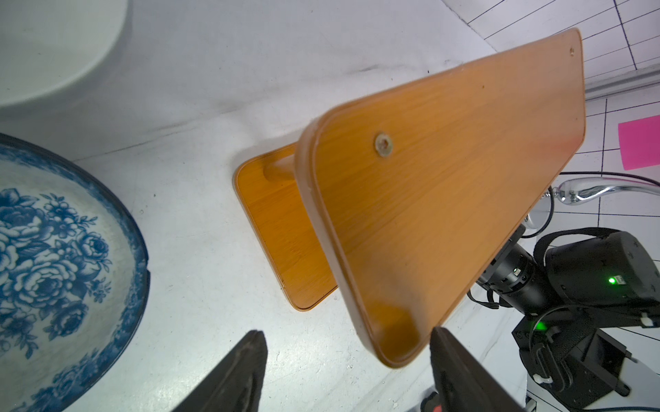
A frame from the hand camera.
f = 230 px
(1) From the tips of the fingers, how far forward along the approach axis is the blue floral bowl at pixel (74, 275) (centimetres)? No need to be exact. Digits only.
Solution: 4
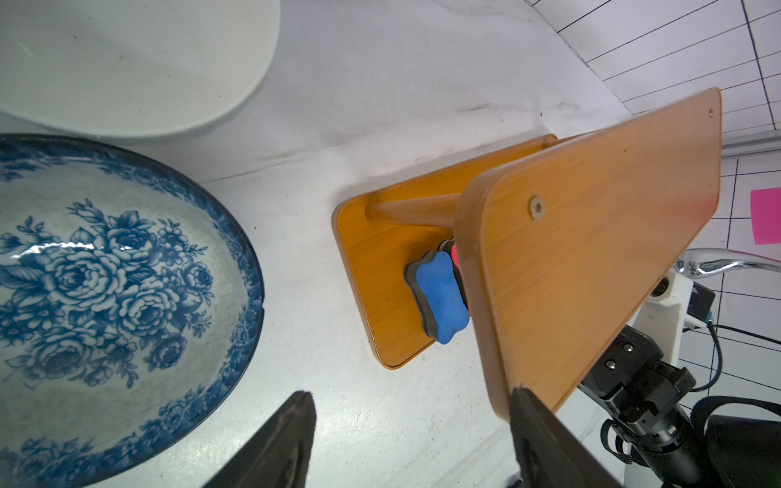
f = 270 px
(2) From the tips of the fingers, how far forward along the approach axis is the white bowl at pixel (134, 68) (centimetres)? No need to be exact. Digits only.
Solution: 10
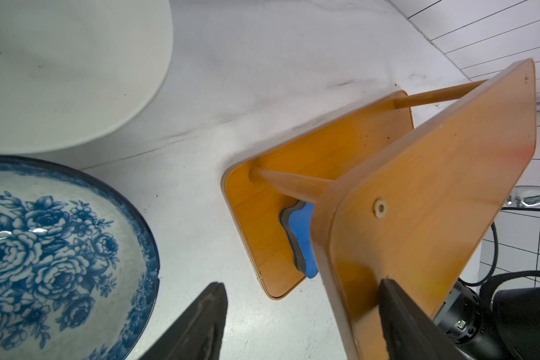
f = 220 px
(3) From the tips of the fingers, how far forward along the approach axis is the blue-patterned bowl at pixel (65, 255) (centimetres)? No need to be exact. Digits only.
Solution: 4
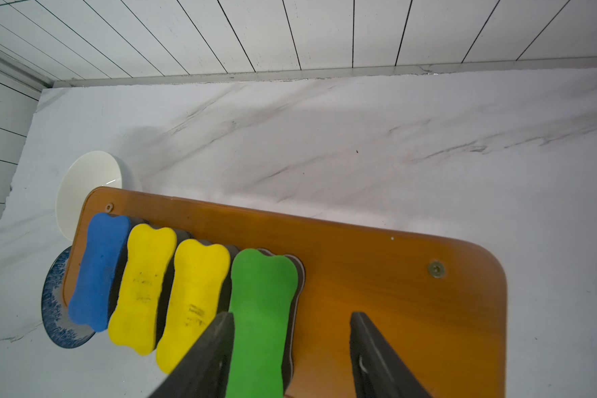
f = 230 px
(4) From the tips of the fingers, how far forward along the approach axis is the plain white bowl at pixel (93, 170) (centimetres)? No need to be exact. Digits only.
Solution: 24
